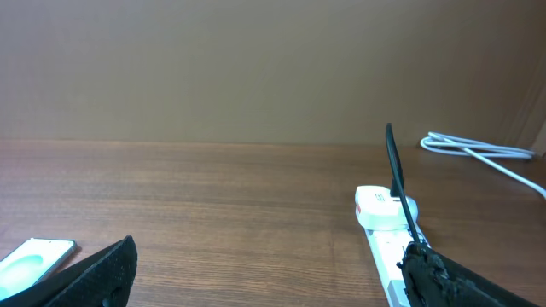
Give me the range from the camera to the phone.

around 0.320 m

What two moves in the plane perpendicular to the gripper's axis would put the TCP in line with the phone?

0.273 m to the left and 0.174 m down

